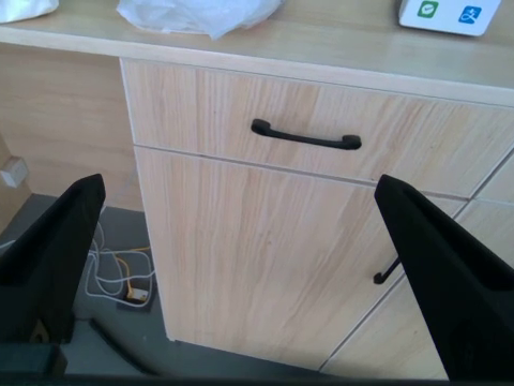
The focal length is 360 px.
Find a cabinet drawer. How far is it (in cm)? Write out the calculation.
Pixel: (437, 143)
Endpoints: (128, 105), (504, 155)
Apparent size = sqrt((504 - 128)^2 + (155 - 105)^2) = 379 px
True size: about 41.6 cm
Depth = focal length * true size / apparent size = 360 * 41.6 / 379 = 39.5 cm
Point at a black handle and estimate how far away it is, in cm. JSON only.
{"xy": [349, 144], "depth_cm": 38.5}
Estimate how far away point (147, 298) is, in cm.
112.2
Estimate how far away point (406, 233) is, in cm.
11.2
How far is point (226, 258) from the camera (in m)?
0.62
